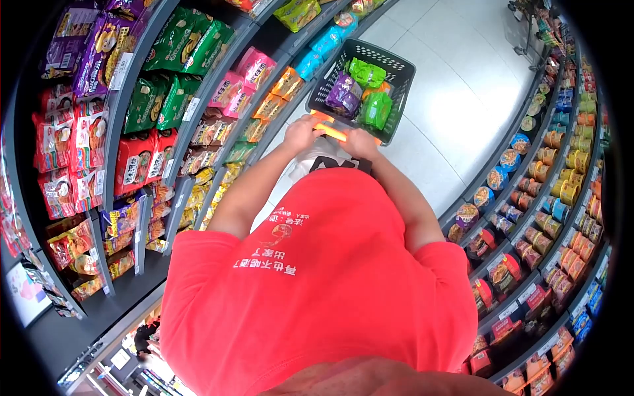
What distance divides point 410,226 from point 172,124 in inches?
31.86

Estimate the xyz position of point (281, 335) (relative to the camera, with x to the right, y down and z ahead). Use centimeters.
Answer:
(-2.4, 13.3, 16.0)

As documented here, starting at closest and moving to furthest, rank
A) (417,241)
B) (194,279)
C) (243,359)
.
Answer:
1. (243,359)
2. (194,279)
3. (417,241)

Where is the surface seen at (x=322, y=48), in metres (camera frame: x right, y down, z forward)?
(0.094, -0.859, 0.954)

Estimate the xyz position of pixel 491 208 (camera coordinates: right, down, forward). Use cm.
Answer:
(119.7, 7.8, 90.0)

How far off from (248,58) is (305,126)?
530mm

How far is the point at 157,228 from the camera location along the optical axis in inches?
41.60

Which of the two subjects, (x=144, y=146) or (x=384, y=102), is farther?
(x=384, y=102)

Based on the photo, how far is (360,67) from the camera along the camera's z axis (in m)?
0.856

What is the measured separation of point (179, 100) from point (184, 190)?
57.8 centimetres

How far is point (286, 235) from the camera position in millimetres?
281

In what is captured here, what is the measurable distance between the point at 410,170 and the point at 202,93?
1.306m

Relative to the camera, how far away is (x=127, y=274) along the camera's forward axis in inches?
36.27

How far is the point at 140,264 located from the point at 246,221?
118.3 cm

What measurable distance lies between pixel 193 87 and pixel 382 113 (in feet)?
2.874

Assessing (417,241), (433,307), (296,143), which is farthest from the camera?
(296,143)

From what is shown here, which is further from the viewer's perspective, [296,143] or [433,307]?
[296,143]

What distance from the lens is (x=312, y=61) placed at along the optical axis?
3.303ft

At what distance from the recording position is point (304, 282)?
0.212 metres

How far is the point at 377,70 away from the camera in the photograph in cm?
86.2

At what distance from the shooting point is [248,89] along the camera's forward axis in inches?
32.98

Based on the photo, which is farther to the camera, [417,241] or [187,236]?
[417,241]

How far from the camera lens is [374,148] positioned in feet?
1.732
